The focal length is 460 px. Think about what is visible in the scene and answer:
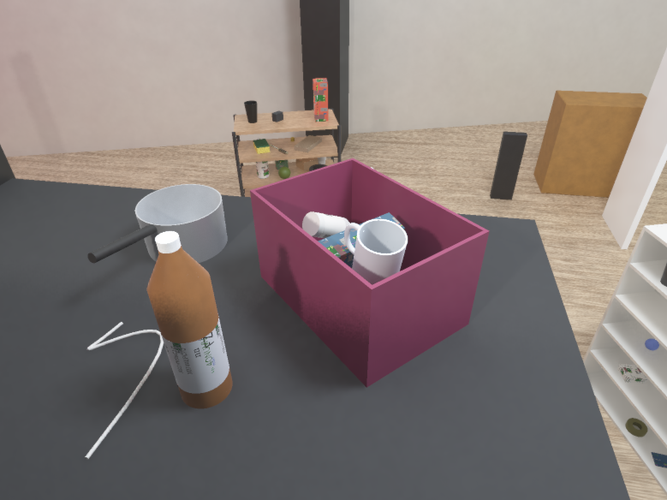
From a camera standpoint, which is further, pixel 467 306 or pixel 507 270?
pixel 507 270

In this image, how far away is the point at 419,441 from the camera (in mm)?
699

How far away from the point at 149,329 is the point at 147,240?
0.245m

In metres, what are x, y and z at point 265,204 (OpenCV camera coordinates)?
(-0.129, -0.087, 0.866)

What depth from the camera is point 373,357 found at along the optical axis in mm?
748

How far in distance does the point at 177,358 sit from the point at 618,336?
168.7 centimetres

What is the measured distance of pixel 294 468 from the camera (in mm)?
665

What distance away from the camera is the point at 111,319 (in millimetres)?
925

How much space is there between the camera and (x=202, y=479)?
0.654 metres

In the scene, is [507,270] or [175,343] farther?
[507,270]

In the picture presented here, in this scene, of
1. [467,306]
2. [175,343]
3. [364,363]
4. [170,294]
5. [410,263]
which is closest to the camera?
[170,294]

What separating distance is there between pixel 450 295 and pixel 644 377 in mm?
1384

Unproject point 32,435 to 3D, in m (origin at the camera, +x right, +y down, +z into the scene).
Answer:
(-0.475, 0.292, 0.713)

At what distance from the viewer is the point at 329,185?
3.340ft

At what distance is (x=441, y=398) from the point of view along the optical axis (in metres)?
0.763

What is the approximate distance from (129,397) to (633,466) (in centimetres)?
173.8

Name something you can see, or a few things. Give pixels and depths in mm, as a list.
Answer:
- mug (377,241): 808 mm
- bottle (324,224): 913 mm

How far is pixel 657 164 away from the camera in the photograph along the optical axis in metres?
2.409
